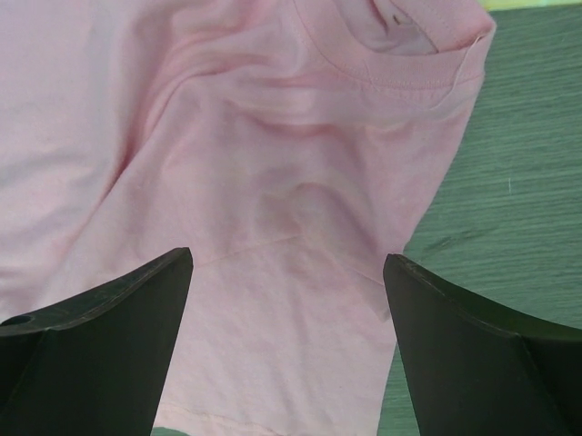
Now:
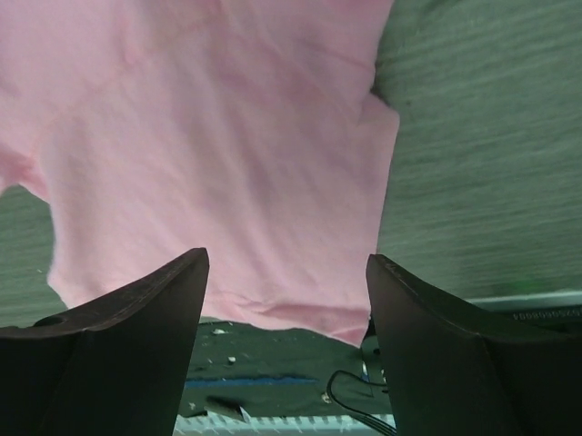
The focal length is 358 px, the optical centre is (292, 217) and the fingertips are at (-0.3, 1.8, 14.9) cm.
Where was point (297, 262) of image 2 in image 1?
[320, 404]
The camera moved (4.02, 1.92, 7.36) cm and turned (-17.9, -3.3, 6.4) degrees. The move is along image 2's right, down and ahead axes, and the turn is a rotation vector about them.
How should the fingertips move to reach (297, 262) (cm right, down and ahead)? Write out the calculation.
In image 1: (320, 404)
Lens distortion: small
Without the rotation = (320, 404) rotated by (17.9, 3.3, -6.4) degrees = (350, 274)
Disparity in x = 350 − 297 = 53 px
Pixels from centre = 350 − 292 = 58 px
Depth = (focal length × move right − pixels from centre × move ahead) / disparity = (358 × 4.02 − 58 × 7.36) / 53 = (1439.16 − 426.88) / 53 = 1012.28 / 53 = 19.1 cm
Right of the camera = (x − centre x) × depth / focal length = (297 − 292) × 19.1 / 358 = 0.3 cm
Down from the camera = (y − centre y) × depth / focal length = (262 − 217) × 19.1 / 358 = 2.4 cm
From the fingertips = (right, down, depth) − fingertips = (0.3, 2.4, 19.1) − (-0.3, 1.8, 14.9) = (0.6, 0.6, 4.2) cm
If I closed now, would that point be between the fingertips? no
